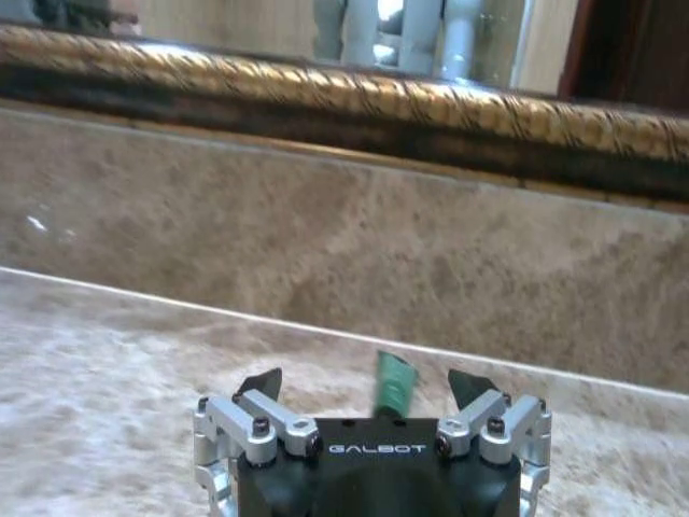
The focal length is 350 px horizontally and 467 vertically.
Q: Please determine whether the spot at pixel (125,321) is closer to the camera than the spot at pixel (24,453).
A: No
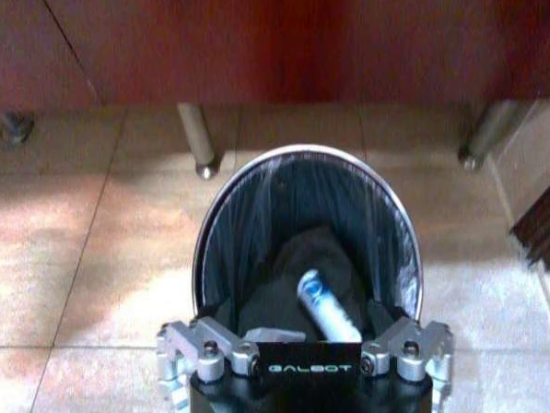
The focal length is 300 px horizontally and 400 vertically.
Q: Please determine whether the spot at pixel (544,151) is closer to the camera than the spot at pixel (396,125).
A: Yes
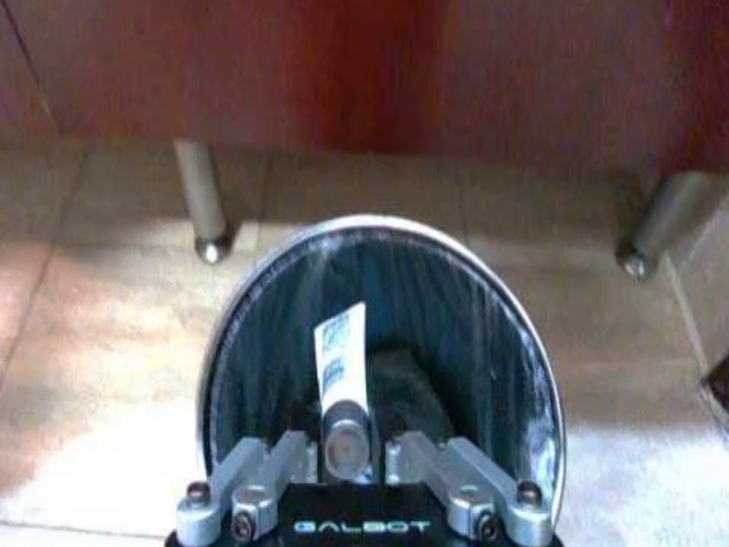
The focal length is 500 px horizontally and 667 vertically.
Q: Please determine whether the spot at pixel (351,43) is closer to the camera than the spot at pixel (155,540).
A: Yes
